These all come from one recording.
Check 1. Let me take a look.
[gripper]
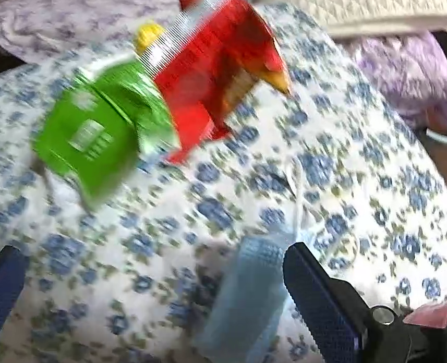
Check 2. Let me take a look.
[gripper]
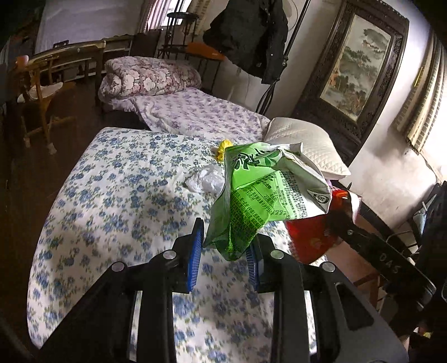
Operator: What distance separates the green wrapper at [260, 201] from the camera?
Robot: 9.0 centimetres
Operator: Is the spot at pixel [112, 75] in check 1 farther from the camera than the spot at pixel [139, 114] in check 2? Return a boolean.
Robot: False
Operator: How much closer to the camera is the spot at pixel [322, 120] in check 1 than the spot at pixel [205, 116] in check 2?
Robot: 80.1 centimetres
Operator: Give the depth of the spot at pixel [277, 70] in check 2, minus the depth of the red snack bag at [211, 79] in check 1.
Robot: 85.8 centimetres
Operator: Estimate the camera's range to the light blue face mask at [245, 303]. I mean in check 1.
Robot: 14.9 centimetres
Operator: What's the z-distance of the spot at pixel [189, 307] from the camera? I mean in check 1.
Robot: 15.7 centimetres
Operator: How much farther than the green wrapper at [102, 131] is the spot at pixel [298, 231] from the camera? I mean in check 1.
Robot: 2.7 centimetres
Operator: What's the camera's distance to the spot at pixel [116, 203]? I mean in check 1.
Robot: 18.8 centimetres
